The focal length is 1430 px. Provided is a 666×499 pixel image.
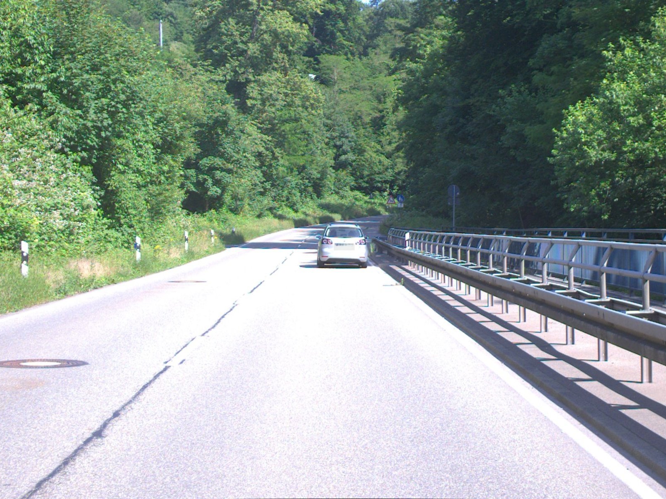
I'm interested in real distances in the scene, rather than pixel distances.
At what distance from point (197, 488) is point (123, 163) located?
1550 inches

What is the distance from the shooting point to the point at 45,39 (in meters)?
42.7

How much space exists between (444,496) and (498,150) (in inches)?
2601

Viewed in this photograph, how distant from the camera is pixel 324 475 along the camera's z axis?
29.0ft

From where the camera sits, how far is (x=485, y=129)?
73.2m

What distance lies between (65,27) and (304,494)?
38.2 metres

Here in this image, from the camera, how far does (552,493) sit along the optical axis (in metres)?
8.23

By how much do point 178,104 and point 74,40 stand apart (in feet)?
37.1

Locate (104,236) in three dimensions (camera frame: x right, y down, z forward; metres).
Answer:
(-6.15, -0.34, 38.38)

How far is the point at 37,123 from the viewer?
38198 millimetres

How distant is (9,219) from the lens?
30483mm

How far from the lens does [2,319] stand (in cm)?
2280

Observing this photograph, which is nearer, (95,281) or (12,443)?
(12,443)

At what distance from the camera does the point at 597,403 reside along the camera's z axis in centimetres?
1170

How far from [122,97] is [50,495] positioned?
3719 cm

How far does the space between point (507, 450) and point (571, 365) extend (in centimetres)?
506

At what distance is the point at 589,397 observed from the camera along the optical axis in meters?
12.1

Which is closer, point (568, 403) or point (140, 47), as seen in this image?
point (568, 403)

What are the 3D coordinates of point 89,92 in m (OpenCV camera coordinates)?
(-7.39, -4.73, 43.35)

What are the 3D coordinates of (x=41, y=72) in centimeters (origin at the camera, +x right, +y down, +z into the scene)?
(-861, -520, 4220)

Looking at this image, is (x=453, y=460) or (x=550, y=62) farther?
(x=550, y=62)

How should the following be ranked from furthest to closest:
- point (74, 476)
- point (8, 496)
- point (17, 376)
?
1. point (17, 376)
2. point (74, 476)
3. point (8, 496)

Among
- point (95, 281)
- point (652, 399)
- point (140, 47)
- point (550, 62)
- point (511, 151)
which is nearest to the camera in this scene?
point (652, 399)
